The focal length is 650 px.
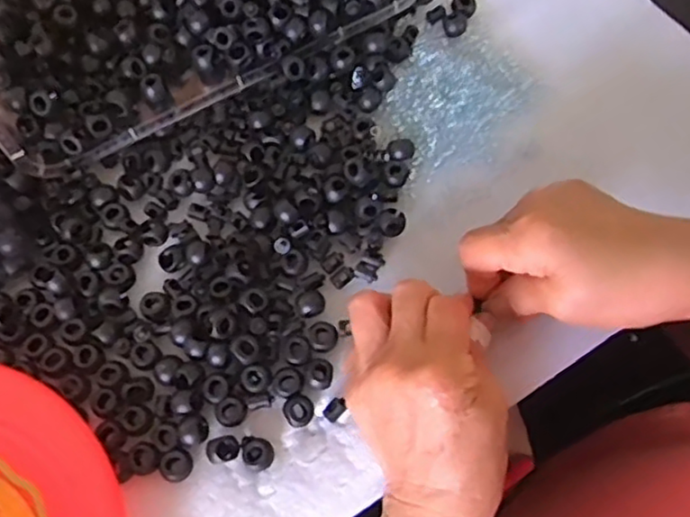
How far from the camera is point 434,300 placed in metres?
0.343

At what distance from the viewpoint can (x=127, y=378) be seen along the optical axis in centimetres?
37.6

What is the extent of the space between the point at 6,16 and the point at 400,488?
0.378 m

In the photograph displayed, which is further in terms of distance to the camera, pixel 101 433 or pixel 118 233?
pixel 118 233

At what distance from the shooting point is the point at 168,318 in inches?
15.40

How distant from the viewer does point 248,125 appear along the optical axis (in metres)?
0.435

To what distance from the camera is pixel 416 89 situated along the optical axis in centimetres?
43.8

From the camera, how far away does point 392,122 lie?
0.437 meters

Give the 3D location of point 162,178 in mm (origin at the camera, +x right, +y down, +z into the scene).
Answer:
(-119, -52, 425)

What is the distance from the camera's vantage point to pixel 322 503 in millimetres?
360

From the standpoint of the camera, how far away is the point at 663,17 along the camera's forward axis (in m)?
0.446

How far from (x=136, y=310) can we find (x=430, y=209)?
0.630 feet

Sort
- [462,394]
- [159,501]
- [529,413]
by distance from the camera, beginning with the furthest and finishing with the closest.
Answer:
[529,413], [159,501], [462,394]

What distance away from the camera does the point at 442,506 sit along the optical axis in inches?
12.39

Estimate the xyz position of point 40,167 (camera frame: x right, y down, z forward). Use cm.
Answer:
(-19.1, -5.7, 40.8)

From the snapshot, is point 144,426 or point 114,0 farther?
point 114,0

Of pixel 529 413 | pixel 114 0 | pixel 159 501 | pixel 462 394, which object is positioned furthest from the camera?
pixel 529 413

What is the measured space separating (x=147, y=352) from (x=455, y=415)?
18.6cm

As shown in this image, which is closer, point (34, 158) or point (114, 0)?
point (34, 158)

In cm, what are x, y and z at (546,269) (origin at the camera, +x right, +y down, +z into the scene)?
(9.7, 0.5, 31.3)

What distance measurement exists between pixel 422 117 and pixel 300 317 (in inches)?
6.04

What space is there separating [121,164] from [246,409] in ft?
0.593

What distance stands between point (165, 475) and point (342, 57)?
11.09 inches
